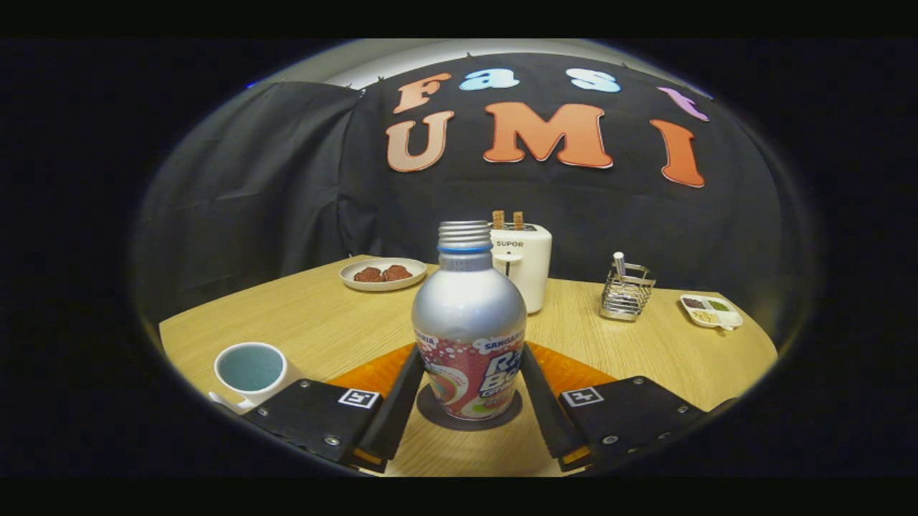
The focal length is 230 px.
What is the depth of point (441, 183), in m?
0.72
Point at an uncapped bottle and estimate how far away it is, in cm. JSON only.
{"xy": [469, 326], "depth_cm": 10.2}
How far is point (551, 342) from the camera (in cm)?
33.5
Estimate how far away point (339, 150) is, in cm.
72.6
